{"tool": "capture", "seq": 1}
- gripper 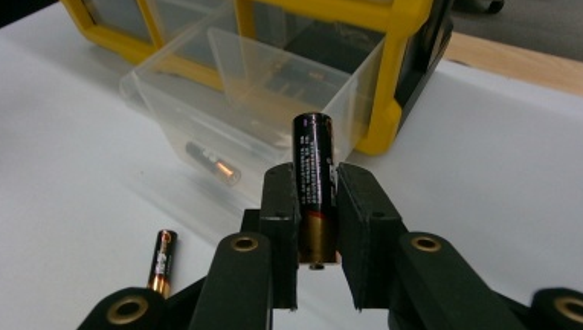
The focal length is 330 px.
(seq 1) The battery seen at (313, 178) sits 10.6 cm from the camera.
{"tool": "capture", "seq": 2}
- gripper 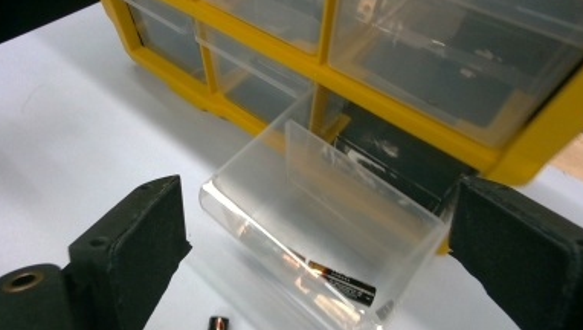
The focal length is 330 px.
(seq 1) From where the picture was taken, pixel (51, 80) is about 37.4 cm away.
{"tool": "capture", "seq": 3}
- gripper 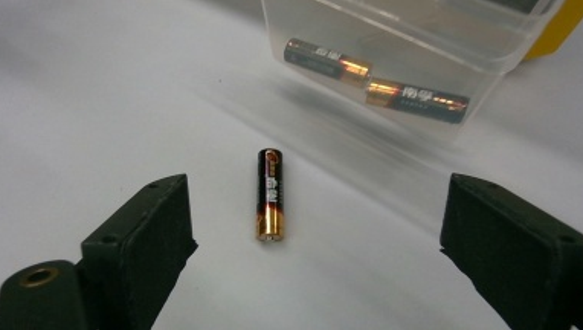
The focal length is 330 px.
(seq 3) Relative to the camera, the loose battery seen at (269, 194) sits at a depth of 17.2 cm.
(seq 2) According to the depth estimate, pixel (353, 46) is 19.5 cm from the camera.
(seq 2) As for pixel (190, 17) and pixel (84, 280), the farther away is pixel (190, 17).
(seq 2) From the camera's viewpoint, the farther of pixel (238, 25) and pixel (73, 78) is pixel (73, 78).
